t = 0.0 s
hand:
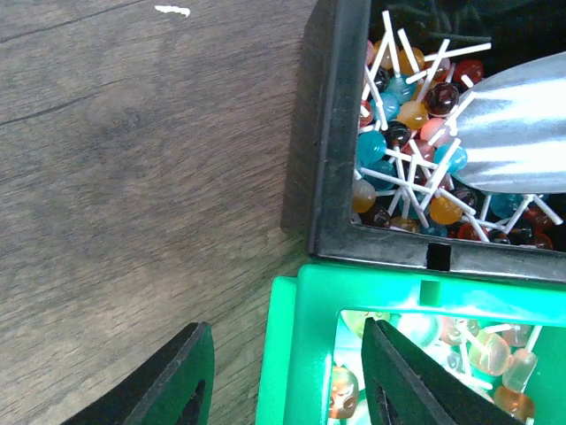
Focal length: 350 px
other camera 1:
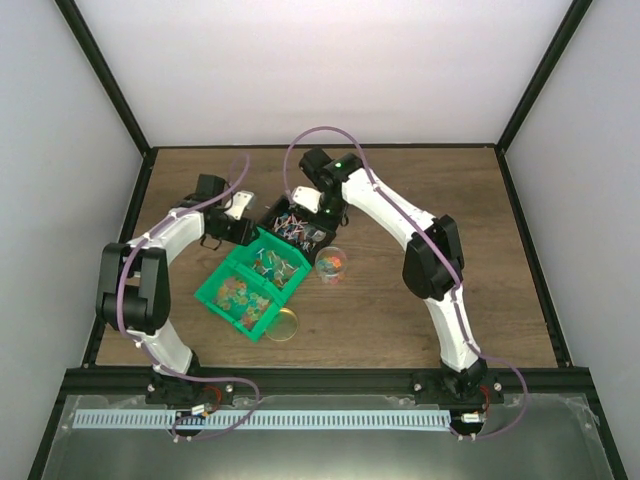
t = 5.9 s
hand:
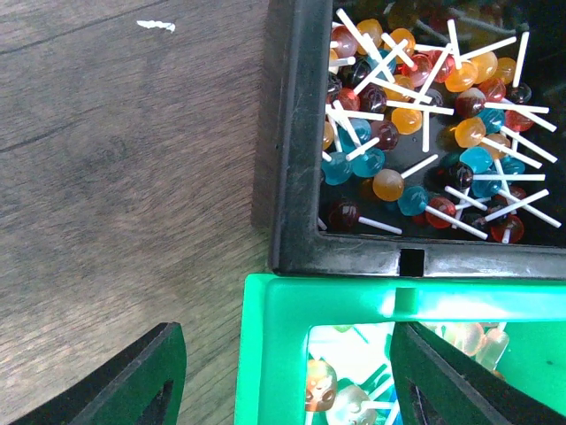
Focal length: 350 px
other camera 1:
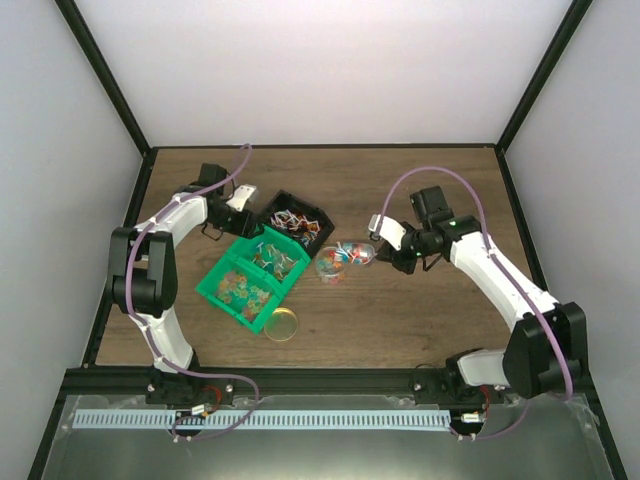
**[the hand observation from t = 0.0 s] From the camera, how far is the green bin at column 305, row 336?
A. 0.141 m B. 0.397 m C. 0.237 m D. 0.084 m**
D.

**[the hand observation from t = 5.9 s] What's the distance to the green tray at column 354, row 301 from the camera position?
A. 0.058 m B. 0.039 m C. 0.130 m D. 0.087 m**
D.

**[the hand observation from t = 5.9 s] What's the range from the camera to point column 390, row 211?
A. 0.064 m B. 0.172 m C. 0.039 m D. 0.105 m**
B.

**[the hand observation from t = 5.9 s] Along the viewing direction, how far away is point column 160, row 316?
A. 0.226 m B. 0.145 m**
B.

